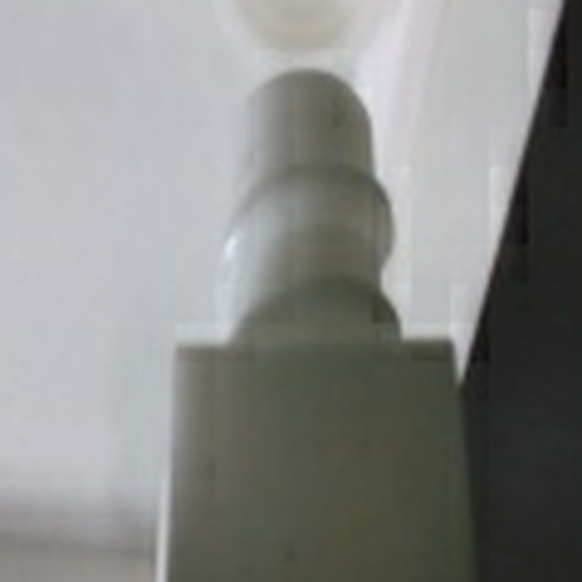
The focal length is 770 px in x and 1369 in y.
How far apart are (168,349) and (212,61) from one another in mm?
51

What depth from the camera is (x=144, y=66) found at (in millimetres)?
168

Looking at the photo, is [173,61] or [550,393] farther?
[550,393]

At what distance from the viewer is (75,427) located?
0.679ft

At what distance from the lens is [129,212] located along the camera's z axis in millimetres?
183

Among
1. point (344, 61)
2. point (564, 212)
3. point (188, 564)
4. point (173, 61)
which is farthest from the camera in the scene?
point (564, 212)

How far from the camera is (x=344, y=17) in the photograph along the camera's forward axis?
146 mm

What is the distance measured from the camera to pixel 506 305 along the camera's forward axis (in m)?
0.206

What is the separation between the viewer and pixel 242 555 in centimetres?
7.3

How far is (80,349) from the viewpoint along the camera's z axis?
19.7 centimetres

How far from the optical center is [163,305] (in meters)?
0.194

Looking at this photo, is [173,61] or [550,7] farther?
[173,61]

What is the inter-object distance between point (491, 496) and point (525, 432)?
1.7 cm

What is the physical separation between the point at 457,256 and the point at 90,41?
3.25 inches

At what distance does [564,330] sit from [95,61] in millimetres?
129

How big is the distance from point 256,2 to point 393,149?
1.27 inches

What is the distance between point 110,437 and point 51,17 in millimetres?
73

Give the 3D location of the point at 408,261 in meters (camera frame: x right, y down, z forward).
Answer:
(0.025, -0.003, 0.165)

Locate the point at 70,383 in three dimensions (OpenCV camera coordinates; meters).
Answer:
(-0.058, 0.014, 0.201)

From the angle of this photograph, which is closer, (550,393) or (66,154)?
(66,154)

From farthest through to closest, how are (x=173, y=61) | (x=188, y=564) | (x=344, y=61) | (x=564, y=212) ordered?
1. (x=564, y=212)
2. (x=173, y=61)
3. (x=344, y=61)
4. (x=188, y=564)

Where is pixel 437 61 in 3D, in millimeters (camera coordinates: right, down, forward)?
(28, -25, 150)

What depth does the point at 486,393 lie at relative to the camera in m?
0.218
